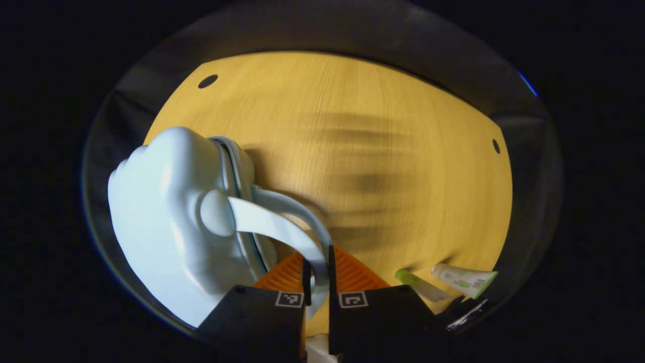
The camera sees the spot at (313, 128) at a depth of 23.4 cm.
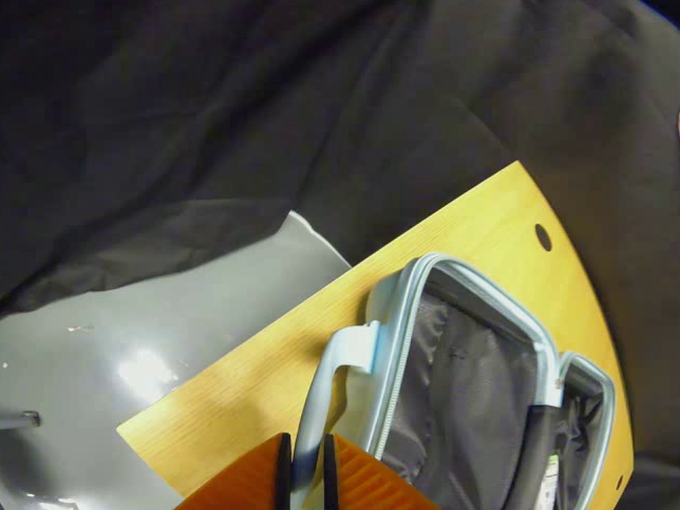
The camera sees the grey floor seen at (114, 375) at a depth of 59.5 cm.
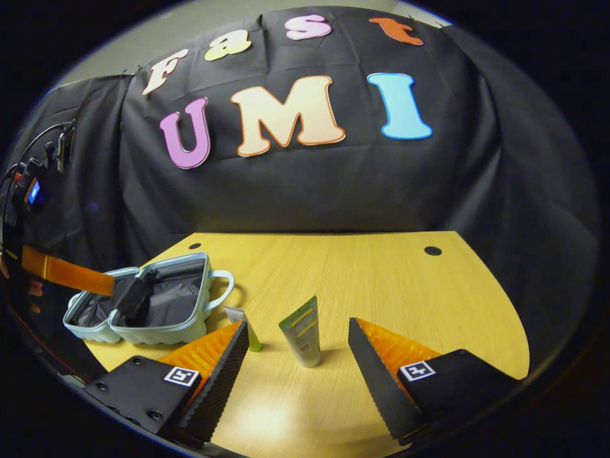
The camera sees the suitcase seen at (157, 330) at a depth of 23.1 cm.
